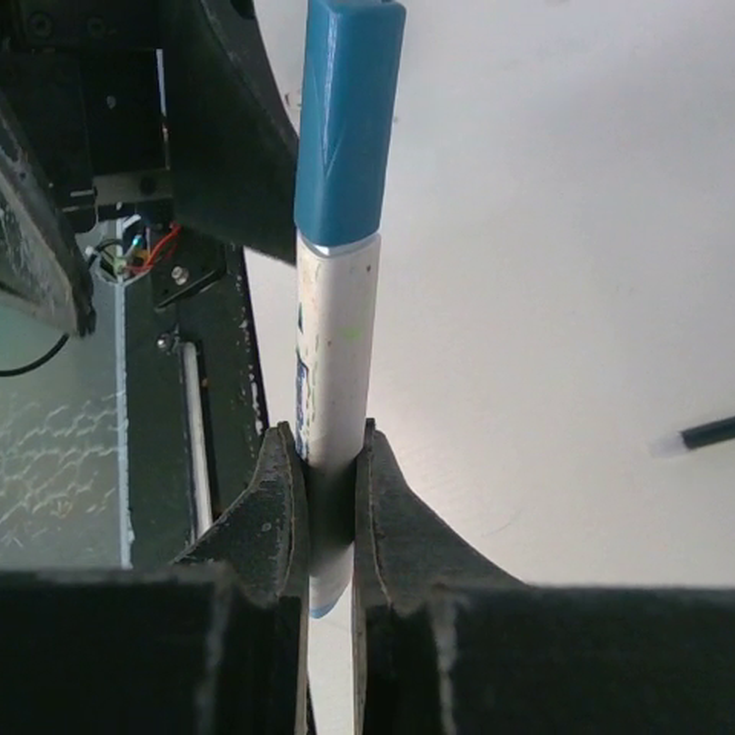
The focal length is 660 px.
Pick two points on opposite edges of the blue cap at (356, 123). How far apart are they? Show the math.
Real size ≈ 1.2 cm
Endpoints: (303, 119), (391, 126)
Size in the image = √((391 - 303)² + (126 - 119)²) = 88 px
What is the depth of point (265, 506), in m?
0.10
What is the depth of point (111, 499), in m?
0.48
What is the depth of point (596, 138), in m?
0.38
